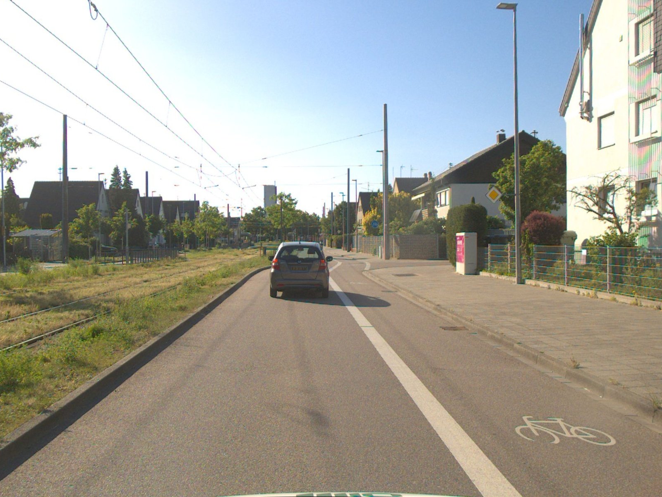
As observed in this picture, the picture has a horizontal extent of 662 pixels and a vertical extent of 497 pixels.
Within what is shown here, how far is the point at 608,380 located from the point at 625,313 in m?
6.21

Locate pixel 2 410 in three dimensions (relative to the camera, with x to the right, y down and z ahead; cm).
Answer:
(-293, 138, 589)

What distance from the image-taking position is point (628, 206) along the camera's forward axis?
22214mm

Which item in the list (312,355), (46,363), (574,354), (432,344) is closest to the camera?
(46,363)

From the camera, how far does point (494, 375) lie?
827 cm

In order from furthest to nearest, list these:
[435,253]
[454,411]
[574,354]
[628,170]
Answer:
[435,253] → [628,170] → [574,354] → [454,411]

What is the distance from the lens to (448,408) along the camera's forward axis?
655 centimetres

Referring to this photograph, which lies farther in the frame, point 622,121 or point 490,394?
point 622,121

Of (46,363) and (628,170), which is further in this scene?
(628,170)

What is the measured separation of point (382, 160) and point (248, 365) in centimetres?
4870

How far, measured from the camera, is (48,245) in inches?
2255

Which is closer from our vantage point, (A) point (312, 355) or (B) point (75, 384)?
(B) point (75, 384)

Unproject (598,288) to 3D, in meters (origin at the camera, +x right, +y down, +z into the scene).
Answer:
(6.87, 0.99, 17.37)

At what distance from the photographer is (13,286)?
853 inches

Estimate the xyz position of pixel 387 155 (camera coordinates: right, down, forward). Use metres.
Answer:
(4.58, -7.22, 54.62)

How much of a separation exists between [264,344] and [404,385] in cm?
335

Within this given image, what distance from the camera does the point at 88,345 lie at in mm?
9646

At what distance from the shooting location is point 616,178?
2670cm

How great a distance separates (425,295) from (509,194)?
9.71 meters

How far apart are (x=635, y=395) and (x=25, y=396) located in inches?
235

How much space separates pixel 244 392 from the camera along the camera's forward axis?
23.5 ft

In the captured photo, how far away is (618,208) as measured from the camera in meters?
22.4

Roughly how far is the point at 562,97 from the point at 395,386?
88.8 ft
